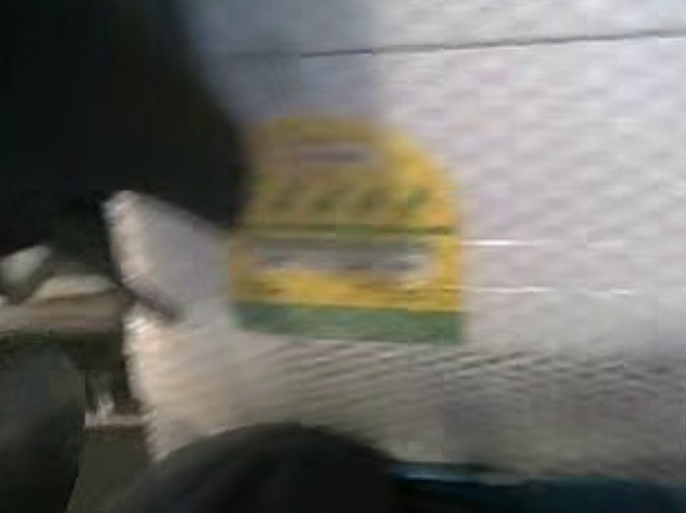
the spot at x=427, y=258 z distance from camera (cm): 29.7
depth of the spot at x=458, y=440 (cm): 34.8
measured depth of the spot at x=52, y=355 (cm): 8.8
the spot at x=649, y=14/the spot at x=330, y=366 farther from lens: spot at x=330, y=366
est. distance the spot at x=649, y=14 to the spot at x=52, y=355 (cm): 20.1
range the spot at x=458, y=440 to the spot at x=330, y=366 (cm): 5.8
